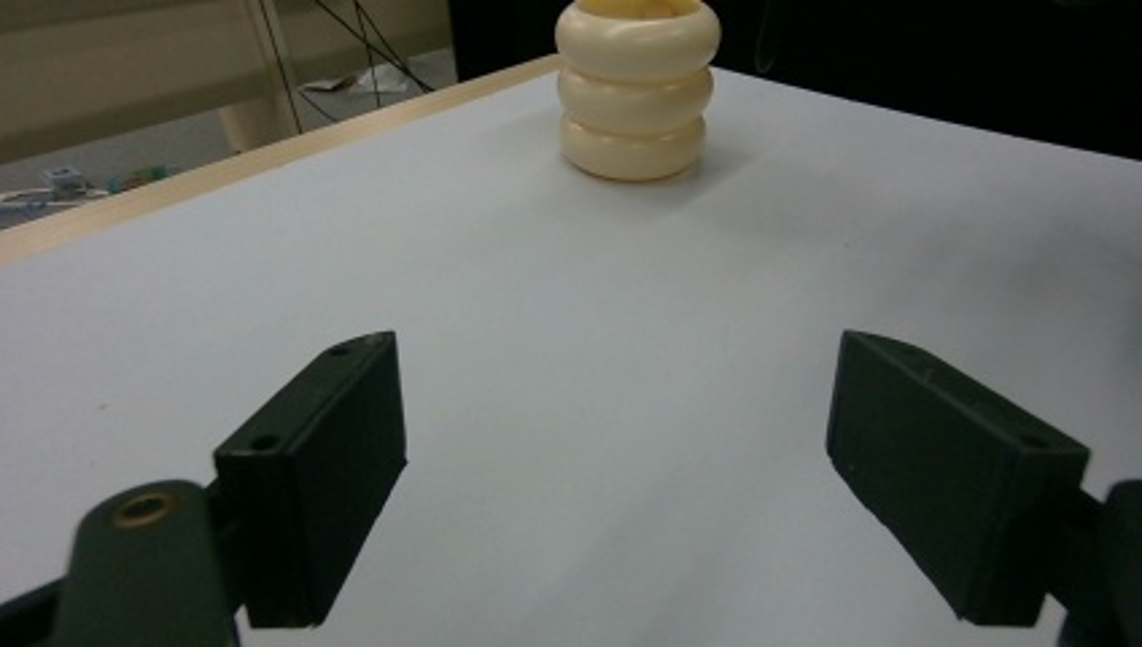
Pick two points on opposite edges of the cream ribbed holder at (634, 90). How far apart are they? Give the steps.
True size: about 9.5 cm
Edges: (558, 91), (709, 91)
Size in pixels = 709 - 558 = 151 px
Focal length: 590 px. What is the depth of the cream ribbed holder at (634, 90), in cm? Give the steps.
Depth = focal length * true size / size in pixels = 590 * 9.5 / 151 = 37.1 cm
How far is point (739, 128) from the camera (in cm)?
47.0
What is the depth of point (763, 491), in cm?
21.4
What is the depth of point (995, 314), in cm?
29.1
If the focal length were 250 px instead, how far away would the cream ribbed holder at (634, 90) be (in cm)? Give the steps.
Depth = focal length * true size / size in pixels = 250 * 9.5 / 151 = 15.7 cm
